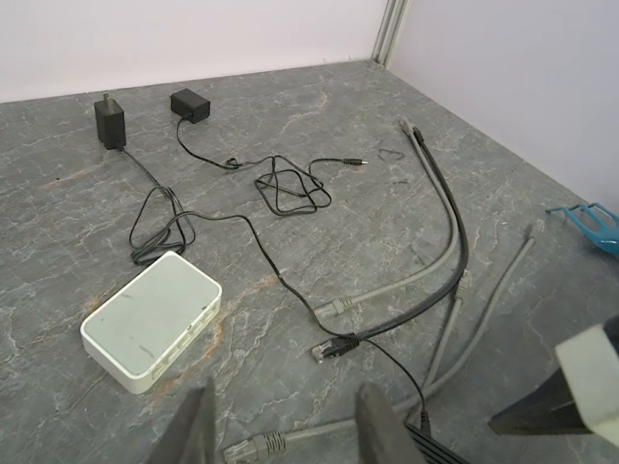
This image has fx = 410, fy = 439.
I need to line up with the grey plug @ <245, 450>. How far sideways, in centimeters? 2 cm left.
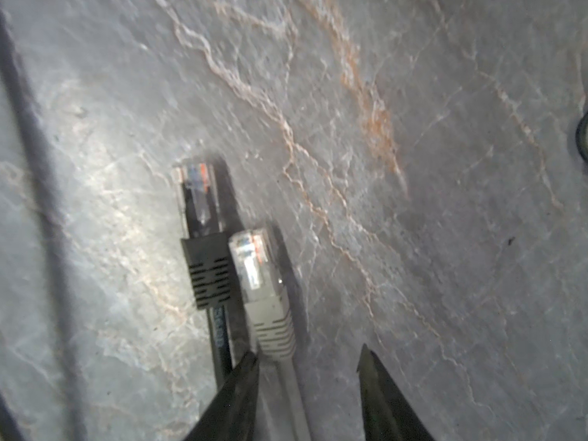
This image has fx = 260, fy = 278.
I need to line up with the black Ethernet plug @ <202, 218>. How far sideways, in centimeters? 3 cm left.
